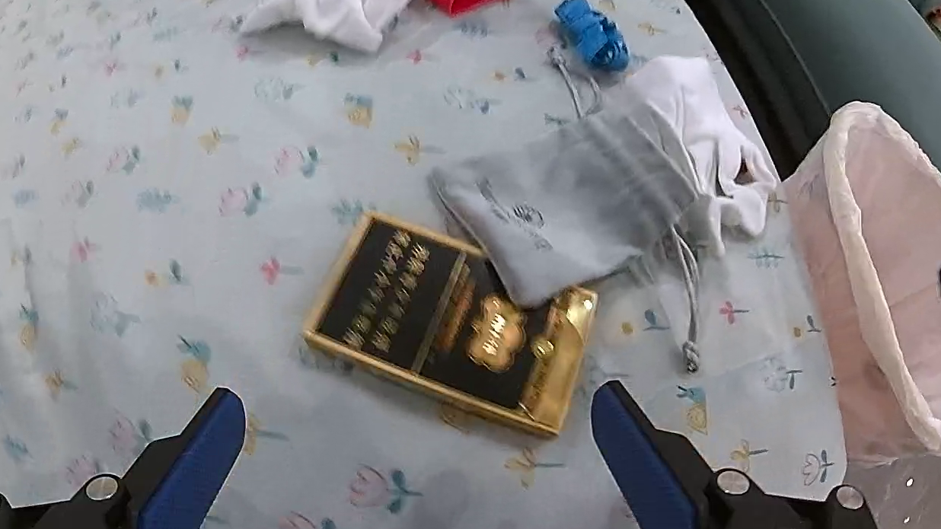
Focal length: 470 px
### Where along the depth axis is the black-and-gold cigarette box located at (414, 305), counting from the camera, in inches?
That's 6.3 inches.

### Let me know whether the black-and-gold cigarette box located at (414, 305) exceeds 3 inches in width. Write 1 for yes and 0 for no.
0

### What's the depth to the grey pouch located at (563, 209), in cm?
It's roughly 19.1 centimetres from the lens.

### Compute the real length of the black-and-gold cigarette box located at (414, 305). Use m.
Probably 0.093 metres.

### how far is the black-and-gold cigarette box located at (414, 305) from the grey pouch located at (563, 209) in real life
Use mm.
I'd say 79 millimetres.

